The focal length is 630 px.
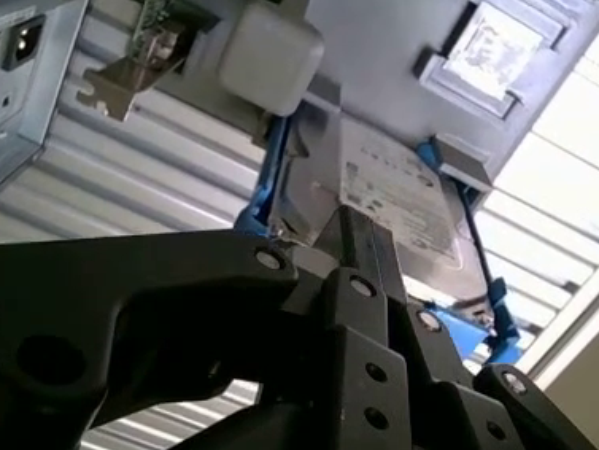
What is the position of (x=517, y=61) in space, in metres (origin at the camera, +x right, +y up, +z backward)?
(0.113, 0.084, -0.323)

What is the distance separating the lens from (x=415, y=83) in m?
0.344

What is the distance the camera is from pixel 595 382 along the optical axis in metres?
1.487

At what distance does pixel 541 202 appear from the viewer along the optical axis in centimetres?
37.9

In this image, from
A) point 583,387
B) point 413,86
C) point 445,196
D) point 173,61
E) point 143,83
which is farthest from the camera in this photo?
point 583,387

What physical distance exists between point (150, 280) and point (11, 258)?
18 mm

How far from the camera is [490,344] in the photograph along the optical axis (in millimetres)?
239

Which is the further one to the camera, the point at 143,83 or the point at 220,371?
the point at 143,83

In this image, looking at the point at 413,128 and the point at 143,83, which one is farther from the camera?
the point at 413,128

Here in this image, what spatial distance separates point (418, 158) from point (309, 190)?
0.116 metres

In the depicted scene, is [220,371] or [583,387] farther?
[583,387]

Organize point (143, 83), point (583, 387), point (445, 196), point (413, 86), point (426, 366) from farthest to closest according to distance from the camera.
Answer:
point (583, 387) > point (413, 86) > point (445, 196) > point (143, 83) > point (426, 366)

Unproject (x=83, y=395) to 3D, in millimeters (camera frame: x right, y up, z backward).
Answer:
(-23, -18, -68)

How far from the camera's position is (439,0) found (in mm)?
323

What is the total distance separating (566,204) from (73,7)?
0.984ft

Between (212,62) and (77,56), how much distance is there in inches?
2.97

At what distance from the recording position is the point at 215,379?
0.347 feet

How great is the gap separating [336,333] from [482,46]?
263 mm

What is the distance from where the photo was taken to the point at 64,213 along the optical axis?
1.321ft

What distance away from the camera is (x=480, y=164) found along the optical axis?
0.352 meters

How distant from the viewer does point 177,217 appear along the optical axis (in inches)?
15.73

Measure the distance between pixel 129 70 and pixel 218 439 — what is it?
20.5 cm

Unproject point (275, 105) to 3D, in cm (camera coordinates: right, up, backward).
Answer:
(-0.8, 3.9, -21.2)
